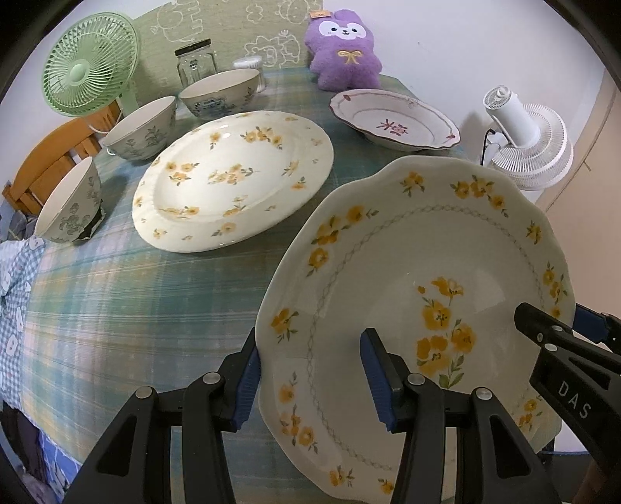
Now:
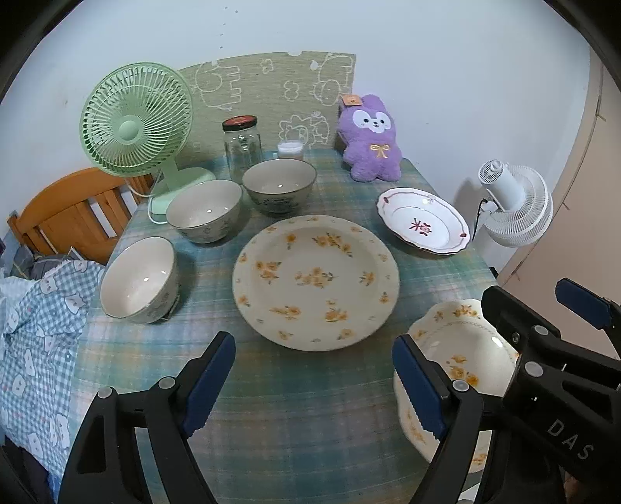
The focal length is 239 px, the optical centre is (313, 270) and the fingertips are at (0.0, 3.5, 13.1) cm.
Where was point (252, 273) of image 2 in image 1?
[160, 175]
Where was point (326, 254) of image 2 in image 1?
[253, 149]
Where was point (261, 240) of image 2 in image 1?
[180, 143]
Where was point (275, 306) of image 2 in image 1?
[172, 207]
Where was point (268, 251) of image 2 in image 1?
[187, 152]
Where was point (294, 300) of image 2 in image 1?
[198, 200]
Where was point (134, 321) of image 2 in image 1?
[53, 238]
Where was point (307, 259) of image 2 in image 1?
[229, 157]
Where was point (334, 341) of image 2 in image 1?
[209, 238]
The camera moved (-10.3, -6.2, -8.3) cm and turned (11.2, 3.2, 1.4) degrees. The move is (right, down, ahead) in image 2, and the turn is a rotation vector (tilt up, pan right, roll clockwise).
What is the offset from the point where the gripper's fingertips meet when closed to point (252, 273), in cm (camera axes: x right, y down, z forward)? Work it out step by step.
Match in image 1: (160, 175)
Lens distortion: too large to triangulate
Depth by eye ≈ 29.2 cm
Right of the camera = (x - centre x) * depth / focal length = (252 - 313) * 29.2 / 239 = -7.5 cm
Down from the camera = (y - centre y) * depth / focal length = (273 - 270) * 29.2 / 239 = 0.4 cm
Offset = (right, down, depth) - fingertips = (-7.5, 0.4, 29.2) - (0.0, 3.5, 13.1) = (-7.5, -3.1, 16.1) cm
Would closing now pinch that exact spot? no
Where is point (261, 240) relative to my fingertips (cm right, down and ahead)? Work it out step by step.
Match in image 1: (180, 143)
Lens distortion: too large to triangulate
Depth by eye ≈ 32.3 cm
Right of the camera ≈ -7.2 cm
Down from the camera ≈ -4.2 cm
Offset = (right, down, depth) - fingertips = (-7.2, -4.2, 32.3) - (0.0, 3.5, 13.1) = (-7.2, -7.7, 19.2) cm
Would closing now pinch that exact spot? no
